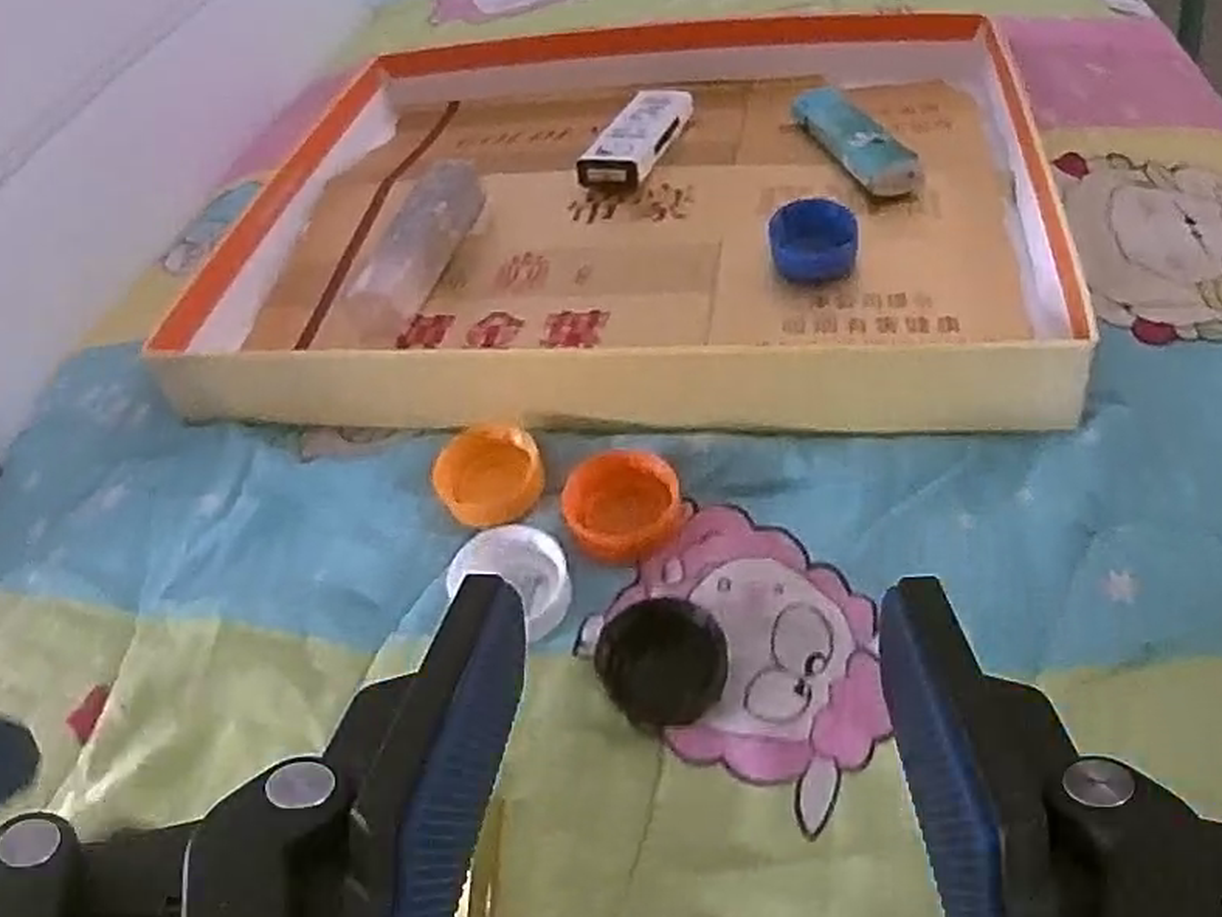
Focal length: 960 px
> How far off is the blue cap at (807, 230) from the black cap at (661, 649), in millimetres? Roughly is fine.
167
> Please compare the orange cap at (489, 475) and the teal lighter at (859, 145) and say which is nearer to the camera.
orange cap
> What's the minimum gripper opening that fits around the black cap at (661, 649), in millimetres? Roughly is fine.
30
> hey which is further back, the black cap at (661, 649) or the blue cap at (807, 230)
blue cap
> Please compute the straight-line distance between the teal lighter at (859, 145) and the orange cap at (489, 475). Measure in millimetres. Roughly is fine.
188
